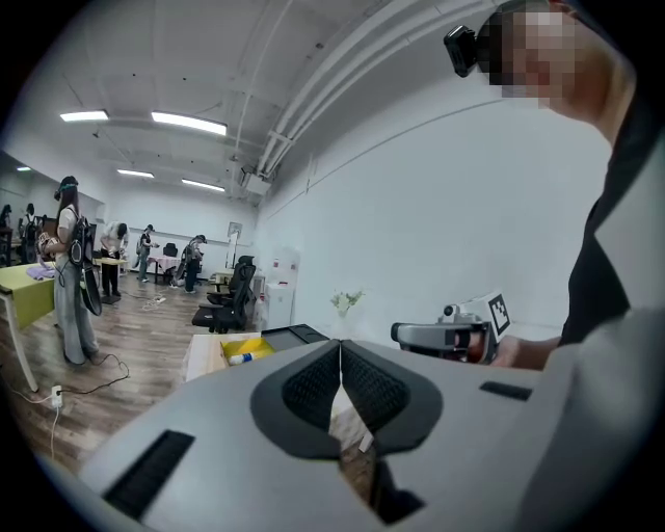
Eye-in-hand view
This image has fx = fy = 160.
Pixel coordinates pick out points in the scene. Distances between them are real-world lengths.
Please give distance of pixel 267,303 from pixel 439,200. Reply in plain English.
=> Looks like 1.93 m.
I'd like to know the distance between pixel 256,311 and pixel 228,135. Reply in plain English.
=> It's about 3.49 m.
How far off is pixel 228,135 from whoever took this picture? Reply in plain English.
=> The depth is 2.25 m.
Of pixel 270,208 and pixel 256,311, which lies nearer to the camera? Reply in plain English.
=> pixel 256,311
